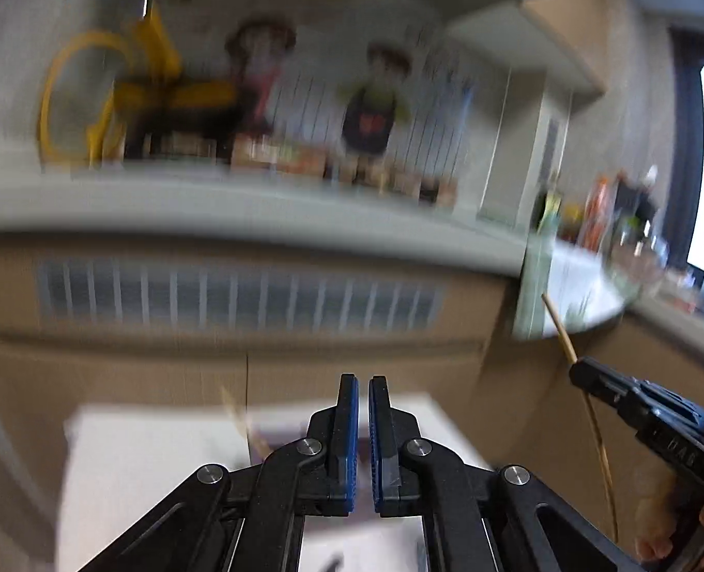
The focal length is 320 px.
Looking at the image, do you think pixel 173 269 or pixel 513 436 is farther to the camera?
pixel 513 436

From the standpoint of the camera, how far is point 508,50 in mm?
809

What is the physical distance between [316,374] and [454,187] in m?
0.90

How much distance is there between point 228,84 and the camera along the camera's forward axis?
1.300 ft

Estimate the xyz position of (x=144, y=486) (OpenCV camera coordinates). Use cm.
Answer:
(-24.8, 23.3, 26.1)

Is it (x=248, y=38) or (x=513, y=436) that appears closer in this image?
(x=248, y=38)

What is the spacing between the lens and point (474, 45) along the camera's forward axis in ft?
2.84

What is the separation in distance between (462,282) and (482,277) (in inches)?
1.77

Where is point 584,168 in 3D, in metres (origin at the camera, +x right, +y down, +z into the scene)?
(0.849, -0.443, 0.881)

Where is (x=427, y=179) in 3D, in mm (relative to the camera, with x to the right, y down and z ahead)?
(257, -368, 1029)

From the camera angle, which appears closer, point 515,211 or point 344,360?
point 344,360

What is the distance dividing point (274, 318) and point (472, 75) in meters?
1.10

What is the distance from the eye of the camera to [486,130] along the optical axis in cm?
102.9

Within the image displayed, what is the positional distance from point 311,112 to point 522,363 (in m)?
0.87

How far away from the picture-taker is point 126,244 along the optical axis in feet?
0.95

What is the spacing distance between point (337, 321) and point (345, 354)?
61 millimetres

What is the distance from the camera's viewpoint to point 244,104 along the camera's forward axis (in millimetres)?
461

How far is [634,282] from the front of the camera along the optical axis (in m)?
0.56

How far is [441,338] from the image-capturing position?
525 millimetres

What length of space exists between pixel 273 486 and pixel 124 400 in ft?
1.42

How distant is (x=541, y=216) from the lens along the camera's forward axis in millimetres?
955

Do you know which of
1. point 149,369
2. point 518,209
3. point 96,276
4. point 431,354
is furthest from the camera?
point 518,209

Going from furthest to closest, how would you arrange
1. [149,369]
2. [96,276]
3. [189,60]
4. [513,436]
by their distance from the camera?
[513,436], [189,60], [149,369], [96,276]
